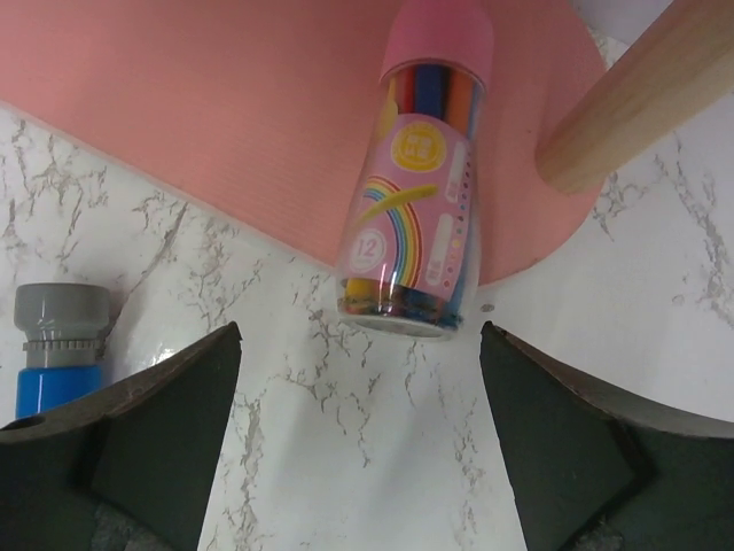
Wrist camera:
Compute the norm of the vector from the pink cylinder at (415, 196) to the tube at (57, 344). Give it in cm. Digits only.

15

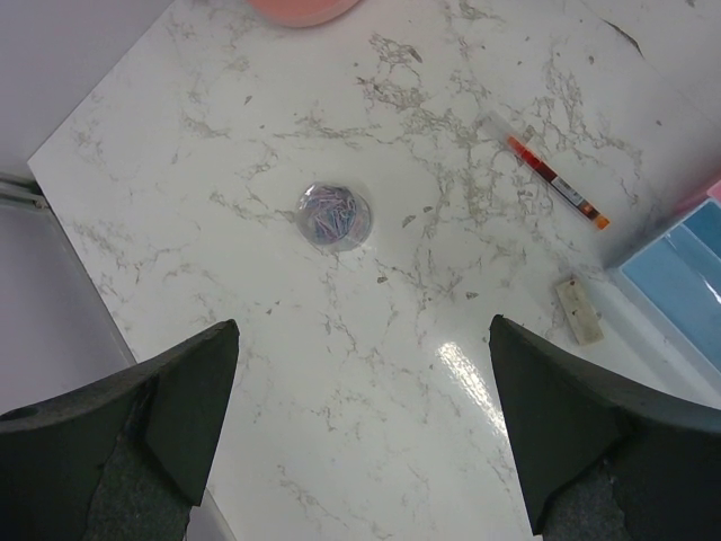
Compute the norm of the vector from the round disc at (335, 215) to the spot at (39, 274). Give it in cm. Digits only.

41

